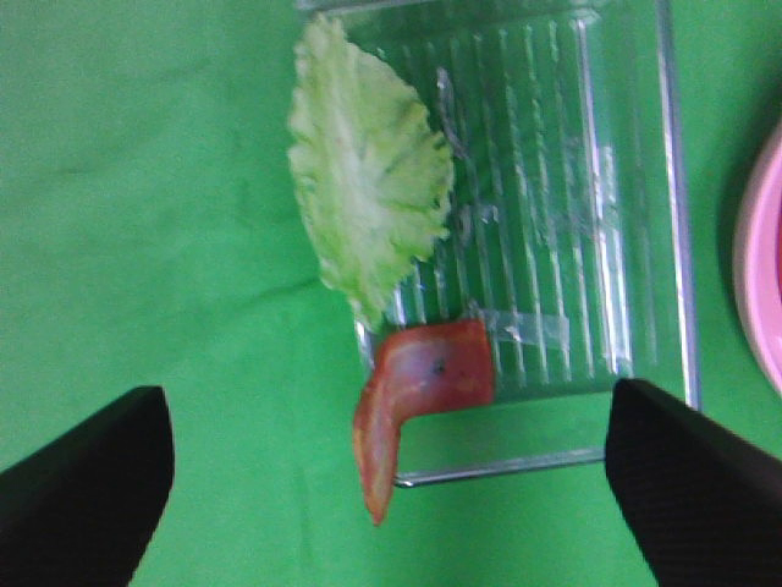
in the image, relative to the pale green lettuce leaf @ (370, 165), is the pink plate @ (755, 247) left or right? right
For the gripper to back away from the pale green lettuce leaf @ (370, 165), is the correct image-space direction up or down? down
